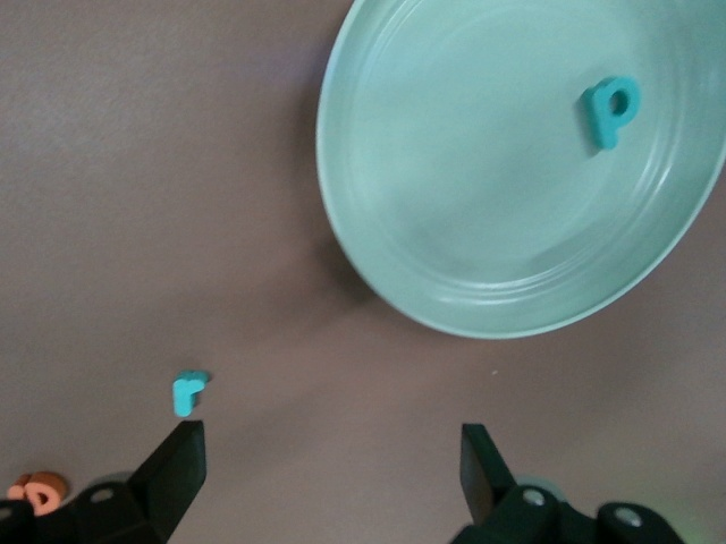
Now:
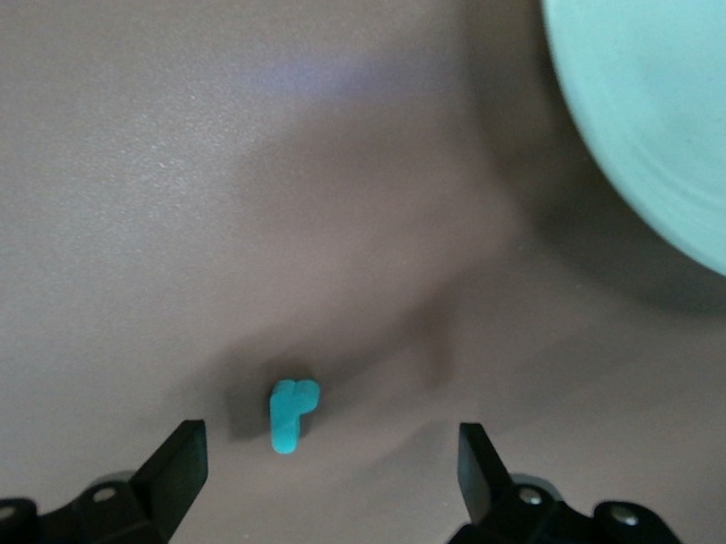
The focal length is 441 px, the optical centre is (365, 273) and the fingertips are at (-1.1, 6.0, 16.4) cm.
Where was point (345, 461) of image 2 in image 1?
[224, 420]
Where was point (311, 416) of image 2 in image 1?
[201, 393]
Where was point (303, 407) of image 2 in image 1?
[195, 388]
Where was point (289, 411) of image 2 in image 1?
[186, 391]
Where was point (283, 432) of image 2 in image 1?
[181, 403]
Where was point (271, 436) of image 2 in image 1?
[174, 405]
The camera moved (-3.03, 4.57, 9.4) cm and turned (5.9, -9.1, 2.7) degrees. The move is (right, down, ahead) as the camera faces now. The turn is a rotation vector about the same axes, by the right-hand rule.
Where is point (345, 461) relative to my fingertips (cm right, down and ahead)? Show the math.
In image 1: (224, 420)
Lens distortion: small
Corrected for the turn = (224, 420) rotated by (-5.9, 9.1, -2.7) degrees = (302, 471)
Shift in x = 302 - 345 = -43 px
Pixels from centre = 302 - 365 = -63 px
Depth = (focal length * move right - pixels from centre * move ahead) / shift = (441 * (-3.03) - (-63) * 9.4) / (-43) = (-1336.23 - (-592.2)) / (-43) = -744.03 / (-43) = 17.3 cm
Right of the camera = (x - centre x) * depth / focal length = (345 - 365) * 17.3 / 441 = -0.8 cm
Down from the camera = (y - centre y) * depth / focal length = (461 - 273) * 17.3 / 441 = 7.4 cm
Offset = (right, down, depth) - fingertips = (-0.8, 7.4, 17.3) - (-1.1, 6.0, 16.4) = (0.3, 1.4, 0.9) cm
Is that point where the fingertips would close? maybe
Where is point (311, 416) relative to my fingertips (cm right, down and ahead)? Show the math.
In image 1: (201, 393)
Lens distortion: small
Corrected for the turn = (201, 393) rotated by (-5.9, 9.1, -2.7) degrees = (279, 443)
Shift in x = 279 - 311 = -32 px
Pixels from centre = 279 - 365 = -86 px
Depth = (focal length * move right - pixels from centre * move ahead) / shift = (441 * (-3.03) - (-86) * 9.4) / (-32) = (-1336.23 - (-808.4)) / (-32) = -527.83 / (-32) = 16.5 cm
Right of the camera = (x - centre x) * depth / focal length = (311 - 365) * 16.5 / 441 = -2.0 cm
Down from the camera = (y - centre y) * depth / focal length = (416 - 273) * 16.5 / 441 = 5.4 cm
Offset = (right, down, depth) - fingertips = (-2.0, 5.4, 16.5) - (-1.1, 6.0, 16.4) = (-0.9, -0.6, 0.1) cm
Is that point where the fingertips would close? yes
